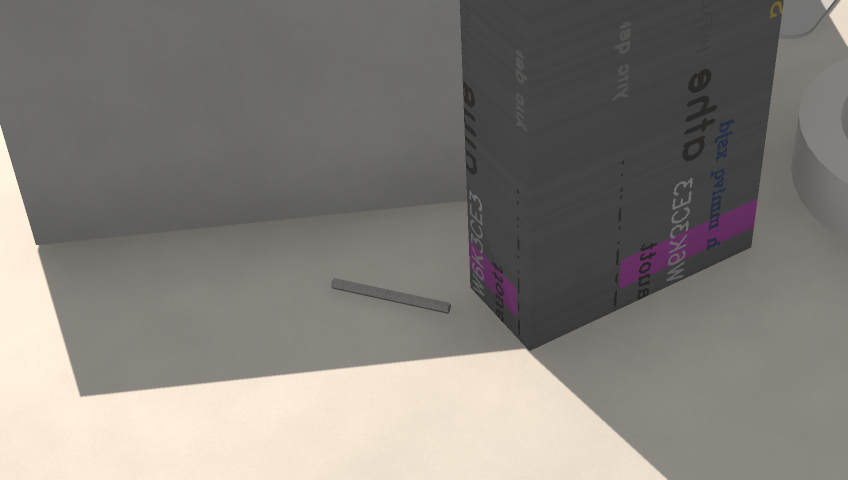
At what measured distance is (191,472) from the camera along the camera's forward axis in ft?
1.46

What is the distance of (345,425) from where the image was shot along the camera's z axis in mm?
456

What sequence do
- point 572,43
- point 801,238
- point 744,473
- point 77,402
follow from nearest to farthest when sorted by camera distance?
point 572,43 < point 744,473 < point 77,402 < point 801,238

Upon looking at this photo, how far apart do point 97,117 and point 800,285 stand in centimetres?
24.5

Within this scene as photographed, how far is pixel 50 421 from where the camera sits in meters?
0.46

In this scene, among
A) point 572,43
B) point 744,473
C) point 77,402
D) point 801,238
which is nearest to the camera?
point 572,43

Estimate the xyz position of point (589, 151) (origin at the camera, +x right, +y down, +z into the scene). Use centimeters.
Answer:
(5.0, -2.6, 43.5)

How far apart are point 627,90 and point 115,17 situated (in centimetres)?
16.7

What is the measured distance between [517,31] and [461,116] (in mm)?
110

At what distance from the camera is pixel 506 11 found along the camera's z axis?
0.40 m

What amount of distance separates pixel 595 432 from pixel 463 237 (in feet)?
0.33

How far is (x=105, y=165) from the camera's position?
19.93 inches

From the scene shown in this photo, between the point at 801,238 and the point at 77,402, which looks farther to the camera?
the point at 801,238

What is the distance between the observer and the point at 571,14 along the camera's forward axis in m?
0.40

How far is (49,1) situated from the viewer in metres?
0.46

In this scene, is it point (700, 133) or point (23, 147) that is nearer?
point (700, 133)

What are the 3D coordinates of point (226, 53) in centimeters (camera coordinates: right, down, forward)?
(-6.5, -6.2, 48.2)

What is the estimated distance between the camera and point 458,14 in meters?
0.48

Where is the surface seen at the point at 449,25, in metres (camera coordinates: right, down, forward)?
(0.008, -0.071, 0.483)

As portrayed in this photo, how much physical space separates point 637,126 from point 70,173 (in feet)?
0.66

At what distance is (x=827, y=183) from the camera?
19.89 inches

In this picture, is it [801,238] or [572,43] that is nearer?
[572,43]

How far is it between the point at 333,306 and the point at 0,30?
0.465 feet
